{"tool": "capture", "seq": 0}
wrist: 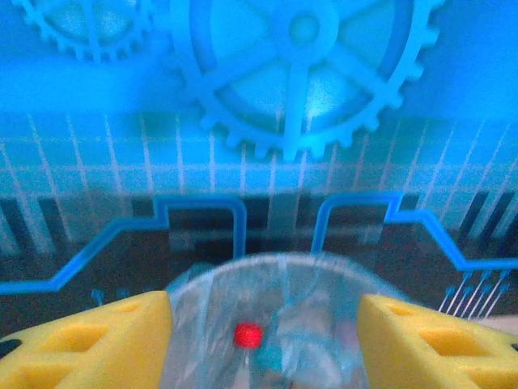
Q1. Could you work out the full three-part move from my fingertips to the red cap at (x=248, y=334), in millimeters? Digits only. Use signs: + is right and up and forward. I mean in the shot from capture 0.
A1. [-15, -210, +161]

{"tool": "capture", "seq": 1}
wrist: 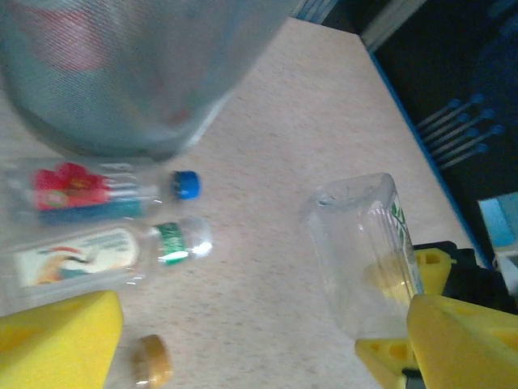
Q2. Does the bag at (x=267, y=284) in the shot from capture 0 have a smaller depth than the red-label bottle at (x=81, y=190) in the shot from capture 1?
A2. no

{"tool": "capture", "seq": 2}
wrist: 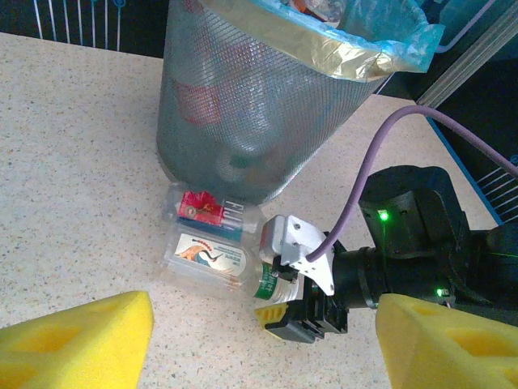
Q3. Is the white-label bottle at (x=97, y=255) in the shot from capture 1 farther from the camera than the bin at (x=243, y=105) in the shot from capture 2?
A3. no

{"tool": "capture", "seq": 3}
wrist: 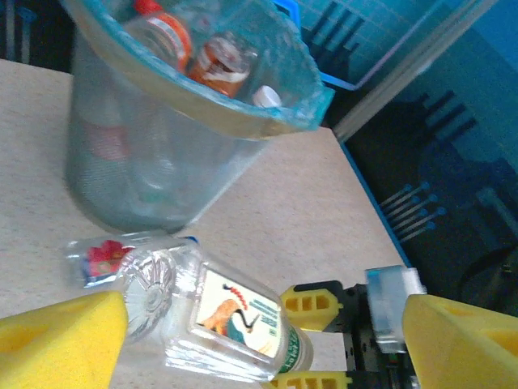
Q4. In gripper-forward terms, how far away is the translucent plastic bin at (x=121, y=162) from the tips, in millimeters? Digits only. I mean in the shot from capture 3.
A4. 227

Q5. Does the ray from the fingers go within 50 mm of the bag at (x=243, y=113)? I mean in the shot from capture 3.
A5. yes

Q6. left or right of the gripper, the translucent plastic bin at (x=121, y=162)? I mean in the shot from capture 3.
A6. left

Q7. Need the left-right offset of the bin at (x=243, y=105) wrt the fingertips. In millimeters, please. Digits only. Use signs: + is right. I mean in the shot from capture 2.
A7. -20

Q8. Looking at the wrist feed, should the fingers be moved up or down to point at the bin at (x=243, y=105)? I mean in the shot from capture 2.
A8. up

